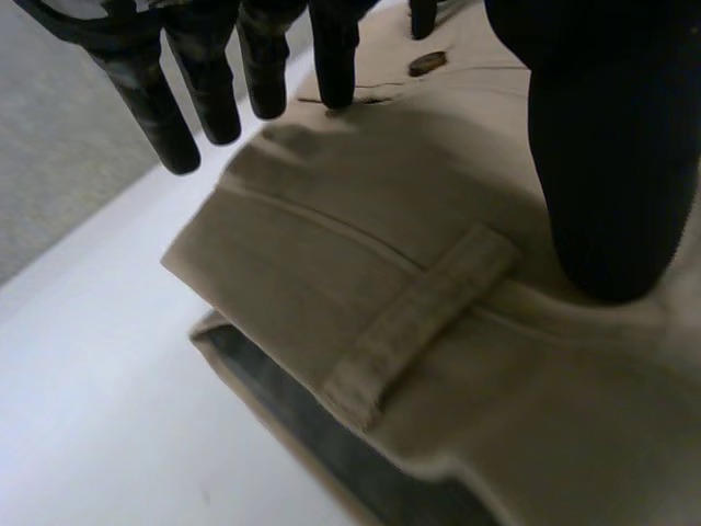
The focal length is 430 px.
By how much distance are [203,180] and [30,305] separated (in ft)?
0.634

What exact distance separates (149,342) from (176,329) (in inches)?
0.71

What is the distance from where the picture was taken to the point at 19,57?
47.7 cm

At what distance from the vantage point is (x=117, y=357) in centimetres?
23.6

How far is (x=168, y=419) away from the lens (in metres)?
0.182

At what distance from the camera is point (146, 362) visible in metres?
0.219

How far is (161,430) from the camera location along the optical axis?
0.586 feet

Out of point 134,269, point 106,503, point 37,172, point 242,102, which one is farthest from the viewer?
point 242,102

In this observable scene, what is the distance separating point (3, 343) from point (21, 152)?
27.1cm

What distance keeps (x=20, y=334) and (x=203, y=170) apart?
0.698 ft

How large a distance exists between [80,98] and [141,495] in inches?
20.70

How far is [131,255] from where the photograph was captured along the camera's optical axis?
347 millimetres

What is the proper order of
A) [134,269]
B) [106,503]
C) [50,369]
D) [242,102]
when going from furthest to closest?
[242,102] > [134,269] > [50,369] > [106,503]

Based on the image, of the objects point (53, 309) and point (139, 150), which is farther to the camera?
point (139, 150)

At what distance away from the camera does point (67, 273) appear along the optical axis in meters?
0.405

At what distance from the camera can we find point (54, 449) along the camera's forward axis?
0.202 metres

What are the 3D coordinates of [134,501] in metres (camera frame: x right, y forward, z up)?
(-0.081, 0.159, -0.088)

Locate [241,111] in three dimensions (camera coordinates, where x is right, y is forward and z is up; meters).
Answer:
(-0.146, 0.568, 0.206)

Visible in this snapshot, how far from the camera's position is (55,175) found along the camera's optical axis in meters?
0.522

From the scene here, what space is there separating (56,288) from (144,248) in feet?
0.372

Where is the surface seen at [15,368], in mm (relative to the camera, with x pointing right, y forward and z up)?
(-229, 291, -70)

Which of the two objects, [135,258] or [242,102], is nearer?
[135,258]

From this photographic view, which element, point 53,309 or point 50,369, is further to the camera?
point 53,309
